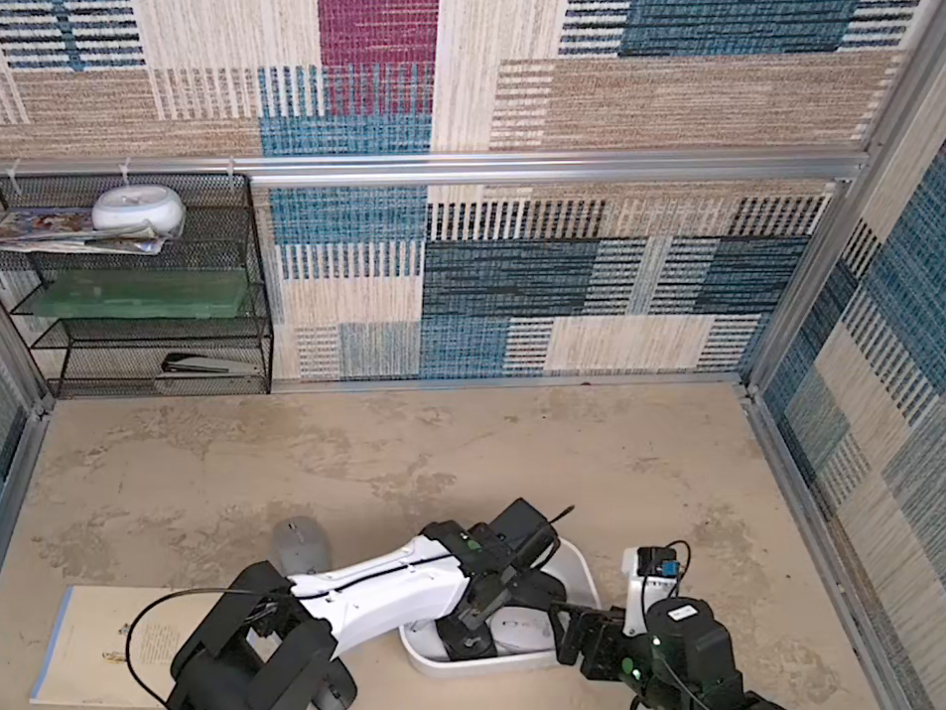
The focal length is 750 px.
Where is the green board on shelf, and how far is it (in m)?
(137, 294), 0.986 m
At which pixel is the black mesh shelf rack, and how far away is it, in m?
(130, 284), 1.090 m
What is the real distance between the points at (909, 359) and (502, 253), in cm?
52.8
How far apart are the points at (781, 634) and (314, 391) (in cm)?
76.3
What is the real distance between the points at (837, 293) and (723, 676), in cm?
68.7
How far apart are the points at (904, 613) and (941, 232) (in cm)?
46.0
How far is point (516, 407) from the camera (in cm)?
120.4
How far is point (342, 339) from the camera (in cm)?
119.9
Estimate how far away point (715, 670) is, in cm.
64.4
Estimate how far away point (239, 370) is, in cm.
110.8
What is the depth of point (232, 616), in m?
0.562
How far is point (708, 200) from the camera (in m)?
1.025
